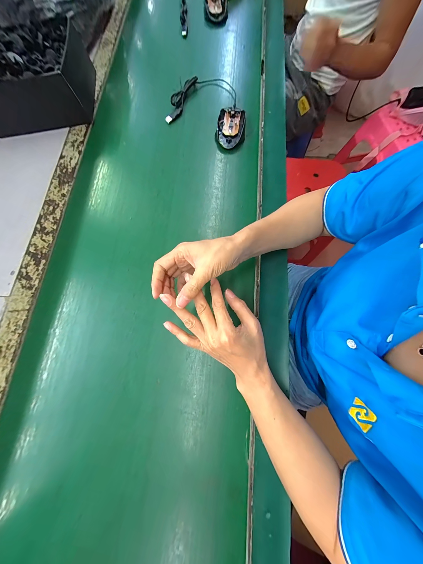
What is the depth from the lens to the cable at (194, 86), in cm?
43.7
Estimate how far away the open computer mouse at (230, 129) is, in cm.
41.1
